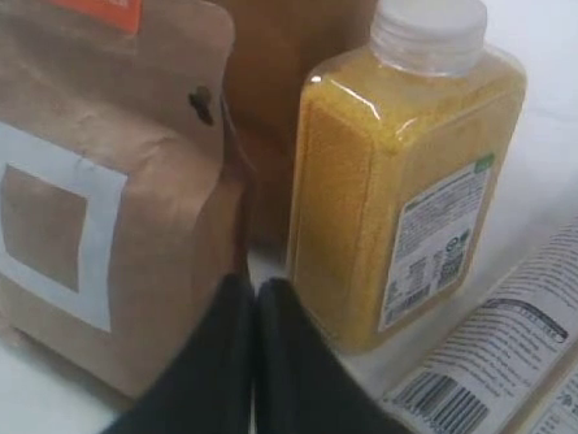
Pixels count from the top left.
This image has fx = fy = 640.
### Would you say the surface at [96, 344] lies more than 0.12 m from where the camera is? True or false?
True.

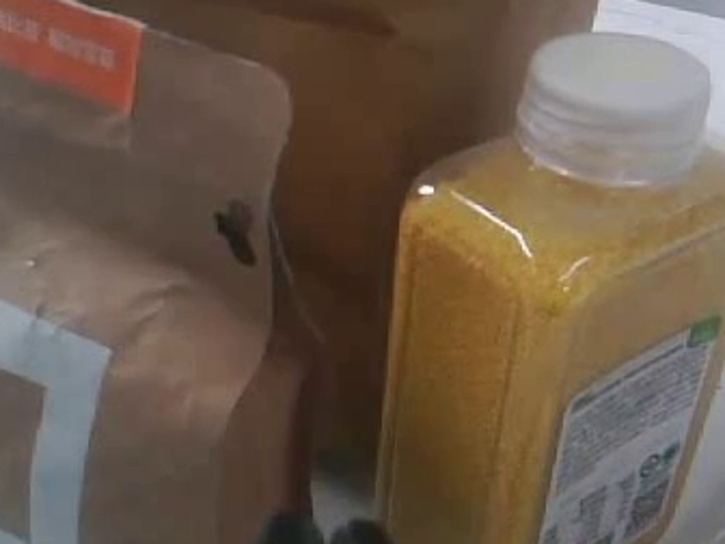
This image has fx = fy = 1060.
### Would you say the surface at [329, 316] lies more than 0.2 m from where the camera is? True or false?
True.

